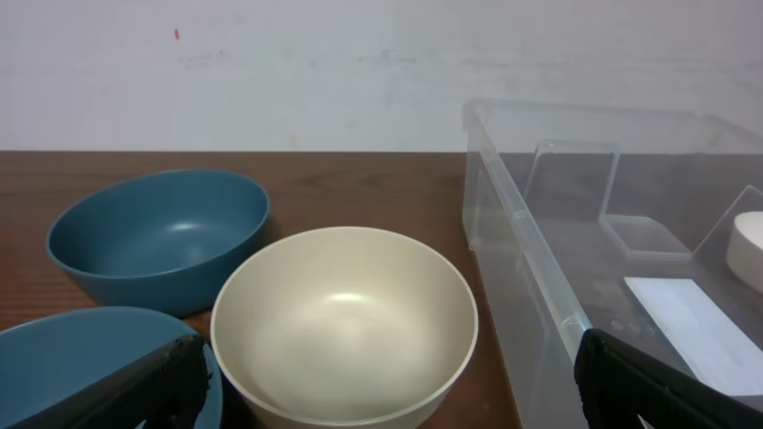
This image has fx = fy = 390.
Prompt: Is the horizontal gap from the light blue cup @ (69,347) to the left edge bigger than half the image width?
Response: no

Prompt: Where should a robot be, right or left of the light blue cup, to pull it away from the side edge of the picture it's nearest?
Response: right

